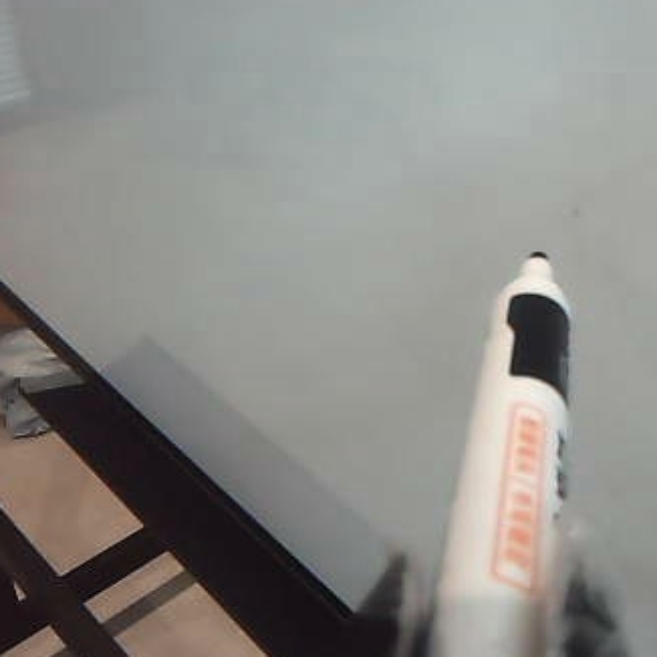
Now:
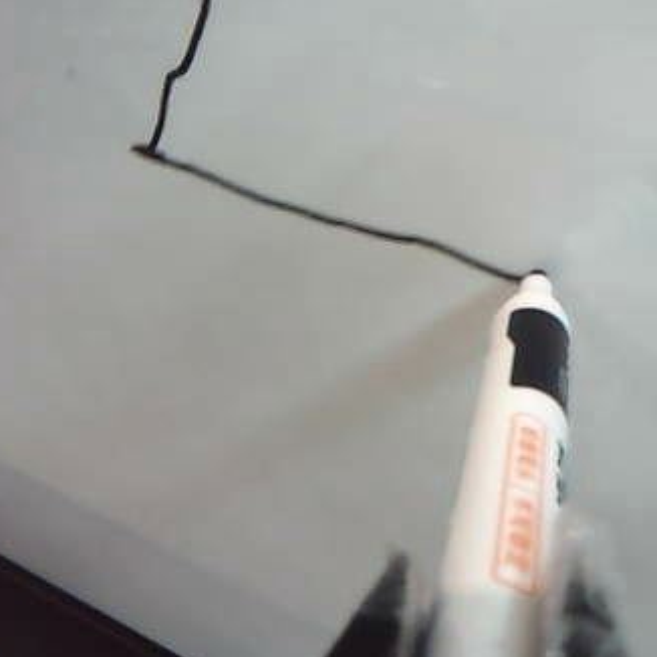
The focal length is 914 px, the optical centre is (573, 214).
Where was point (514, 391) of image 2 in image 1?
moved
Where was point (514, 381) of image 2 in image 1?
moved
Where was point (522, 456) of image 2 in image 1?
moved
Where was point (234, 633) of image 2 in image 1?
out of view
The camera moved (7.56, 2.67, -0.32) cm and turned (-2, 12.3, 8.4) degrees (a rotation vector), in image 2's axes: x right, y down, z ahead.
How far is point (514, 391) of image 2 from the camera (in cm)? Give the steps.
In image 1: it moved, so can't triangulate
Estimated depth ≈ 13.7 cm
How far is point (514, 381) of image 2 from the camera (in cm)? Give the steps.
In image 1: it moved, so can't triangulate
Estimated depth ≈ 14.0 cm
